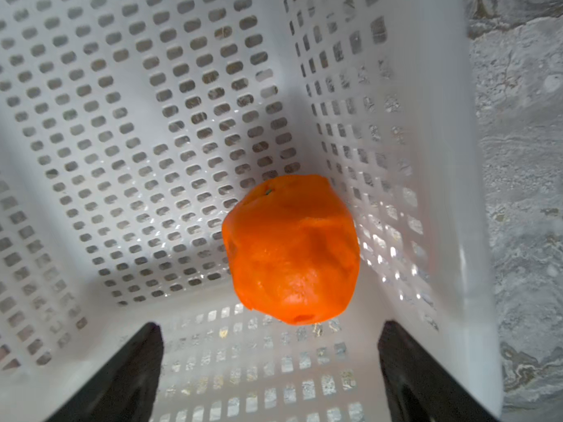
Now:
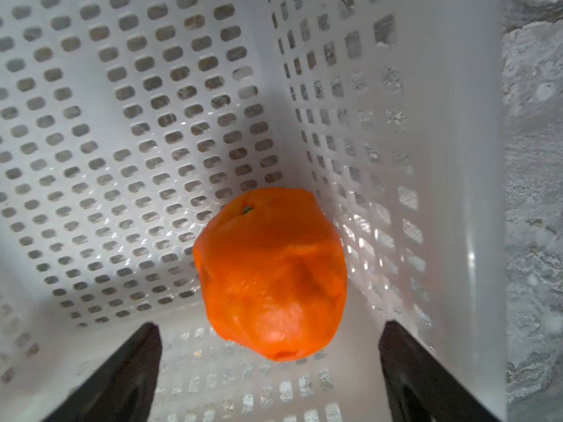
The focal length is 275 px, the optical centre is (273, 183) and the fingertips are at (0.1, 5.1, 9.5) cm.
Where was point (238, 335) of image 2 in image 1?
[261, 299]
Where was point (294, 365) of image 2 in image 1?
[311, 336]
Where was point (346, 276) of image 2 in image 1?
[358, 253]
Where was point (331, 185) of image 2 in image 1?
[343, 169]
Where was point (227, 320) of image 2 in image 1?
[251, 285]
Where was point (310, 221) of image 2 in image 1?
[325, 199]
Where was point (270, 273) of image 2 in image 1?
[289, 241]
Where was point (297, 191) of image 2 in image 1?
[313, 176]
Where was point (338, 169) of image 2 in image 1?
[349, 154]
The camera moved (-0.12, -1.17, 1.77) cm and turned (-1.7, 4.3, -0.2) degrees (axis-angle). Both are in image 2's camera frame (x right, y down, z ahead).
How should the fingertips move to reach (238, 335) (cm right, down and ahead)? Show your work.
In image 1: (261, 299)
Lens distortion: small
Without the rotation = (261, 299) rotated by (1.7, -4.3, 0.2) degrees = (240, 290)
Shift in y = 290 - 335 = -45 px
Pixels from centre = 290 - 183 = 107 px
Depth = (focal length * move down - pixels from centre * move ahead) / shift = (275 * (-1.17) - 107 * 1.77) / (-45) = (-321.75 - 189.39) / (-45) = -511.14 / (-45) = 11.4 cm
Right of the camera ≈ -1.5 cm
Down from the camera ≈ 5.9 cm
From the fingertips = (right, down, depth) - fingertips = (-1.5, 5.9, 11.4) - (0.1, 5.1, 9.5) = (-1.6, 0.8, 1.9) cm
Would closing now pinch that exact spot? maybe
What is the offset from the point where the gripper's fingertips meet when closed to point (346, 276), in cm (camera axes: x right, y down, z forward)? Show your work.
In image 1: (358, 253)
Lens distortion: small
Without the rotation = (358, 253) rotated by (1.7, -4.3, 0.2) degrees = (335, 243)
Shift in y = 243 - 276 = -33 px
Pixels from centre = 243 - 183 = 60 px
Depth = (focal length * move down - pixels from centre * move ahead) / shift = (275 * (-1.17) - 60 * 1.77) / (-33) = (-321.75 - 106.2) / (-33) = -427.95 / (-33) = 13.0 cm
Right of the camera ≈ 3.4 cm
Down from the camera ≈ 4.1 cm
From the fingertips = (right, down, depth) - fingertips = (3.4, 4.1, 13.0) - (0.1, 5.1, 9.5) = (3.3, -1.0, 3.5) cm
Would closing now pinch that exact spot? no
